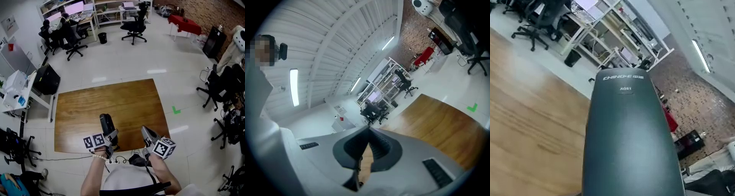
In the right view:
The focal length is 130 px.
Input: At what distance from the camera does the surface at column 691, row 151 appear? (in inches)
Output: approximately 95.7 inches
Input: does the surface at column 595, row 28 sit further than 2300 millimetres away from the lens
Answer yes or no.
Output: yes
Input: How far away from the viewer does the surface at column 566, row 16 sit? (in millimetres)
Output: approximately 1737 millimetres
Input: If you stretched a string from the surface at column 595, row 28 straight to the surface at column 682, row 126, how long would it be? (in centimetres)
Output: approximately 335.4 centimetres
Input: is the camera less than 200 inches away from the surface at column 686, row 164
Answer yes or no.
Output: yes
